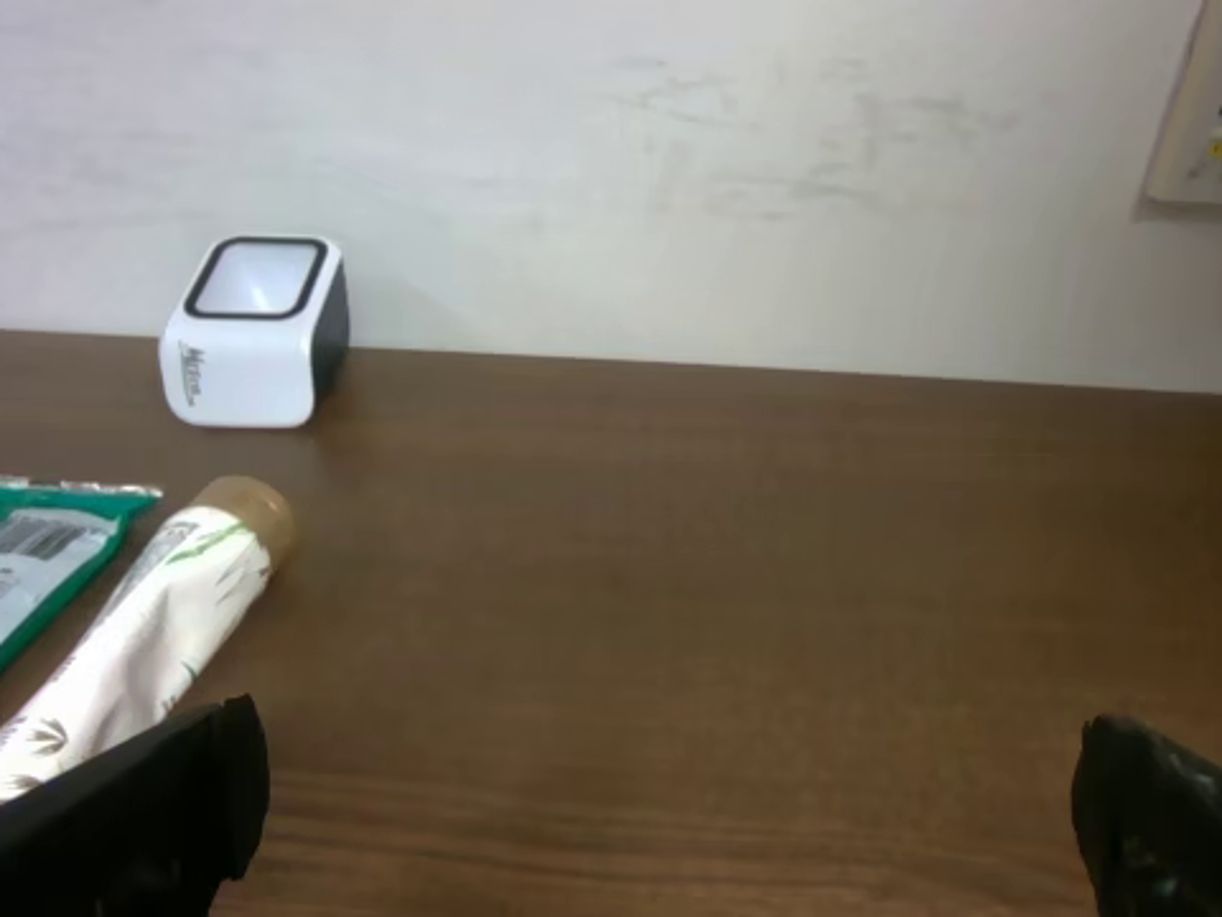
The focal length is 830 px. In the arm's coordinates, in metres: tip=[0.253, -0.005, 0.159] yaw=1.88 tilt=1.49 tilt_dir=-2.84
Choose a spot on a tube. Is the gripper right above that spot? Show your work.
Tube: at (110, 666)
Spot straight below the gripper: below the image
Error right in the image ≈ -0.180 m
Error up in the image ≈ 0.144 m
Image right, in the arm's axes = (cos(yaw), sin(yaw)) = (cos(1.88), sin(1.88)) = (-0.304, 0.953)
Image up, in the arm's axes = (-sin(yaw), cos(yaw)) = (-0.953, -0.304)
Move = error right · image right + error up · image up = -0.180 · (-0.304, 0.953) + 0.144 · (-0.953, -0.304) = (-0.083, -0.215) m
Goal = tip + move = (0.253, -0.005) + (-0.083, -0.215) = (0.170, -0.220) m
Distance to move = √((-0.083)² + (-0.215)²) = 0.230 m
Lined up (within 0.02 m)? 0.230 ≥ 0.02, so no
